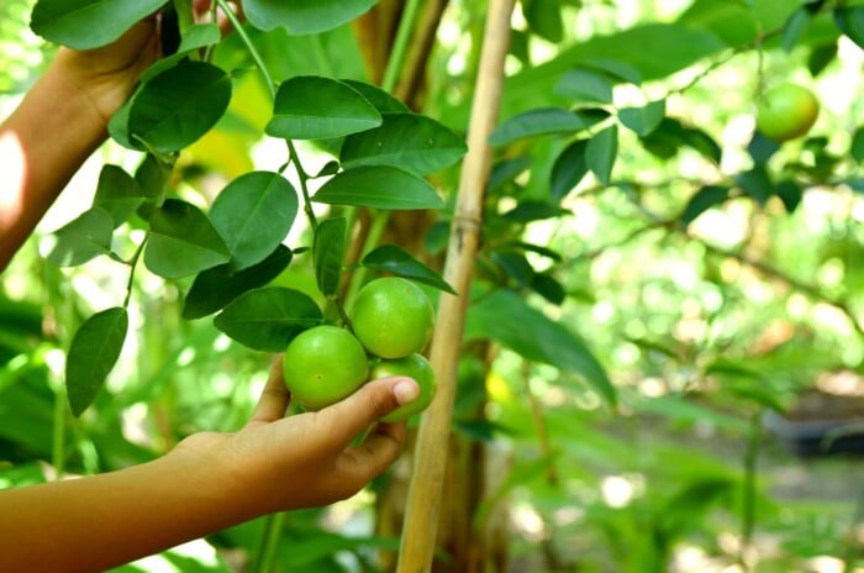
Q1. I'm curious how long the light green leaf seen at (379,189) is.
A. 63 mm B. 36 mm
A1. A

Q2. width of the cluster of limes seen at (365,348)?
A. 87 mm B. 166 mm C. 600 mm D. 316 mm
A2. A

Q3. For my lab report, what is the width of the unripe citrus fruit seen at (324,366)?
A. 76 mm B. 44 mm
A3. B

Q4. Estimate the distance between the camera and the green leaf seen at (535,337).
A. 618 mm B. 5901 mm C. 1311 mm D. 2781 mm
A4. C

